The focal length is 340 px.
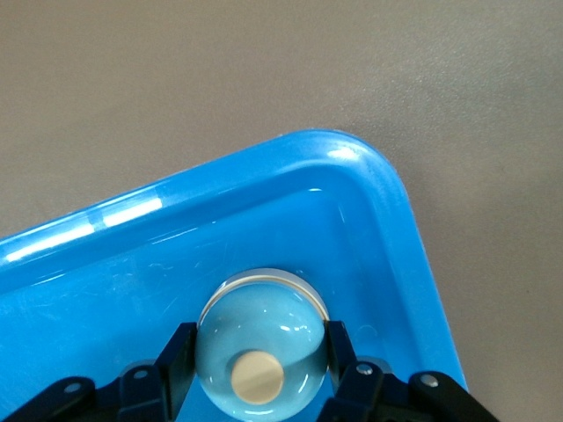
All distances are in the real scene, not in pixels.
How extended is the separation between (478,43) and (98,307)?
8.86 inches

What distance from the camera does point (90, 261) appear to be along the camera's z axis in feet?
0.559

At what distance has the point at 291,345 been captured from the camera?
13.1 cm

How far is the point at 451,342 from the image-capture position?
13.7 centimetres

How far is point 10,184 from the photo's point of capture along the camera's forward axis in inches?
6.87

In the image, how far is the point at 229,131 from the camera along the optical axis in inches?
6.48

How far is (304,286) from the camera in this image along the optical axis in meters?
0.155

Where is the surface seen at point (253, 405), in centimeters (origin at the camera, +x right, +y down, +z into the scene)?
(-1.1, 7.4, 13.0)

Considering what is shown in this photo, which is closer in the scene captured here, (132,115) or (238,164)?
(238,164)

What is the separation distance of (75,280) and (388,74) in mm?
186

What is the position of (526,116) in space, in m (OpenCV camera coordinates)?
(0.112, -0.044, 0.156)

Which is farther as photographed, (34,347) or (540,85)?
(34,347)

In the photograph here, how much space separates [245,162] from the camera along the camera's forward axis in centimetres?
13.2

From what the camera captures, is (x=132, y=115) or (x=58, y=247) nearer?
(x=58, y=247)

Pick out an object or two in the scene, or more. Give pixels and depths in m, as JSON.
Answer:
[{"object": "blue bell", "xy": [263, 338], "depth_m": 0.130}, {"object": "tray", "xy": [387, 228], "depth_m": 0.133}]

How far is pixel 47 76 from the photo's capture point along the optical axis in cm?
16.8

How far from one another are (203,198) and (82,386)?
0.242 ft

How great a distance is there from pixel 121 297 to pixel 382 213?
0.445ft
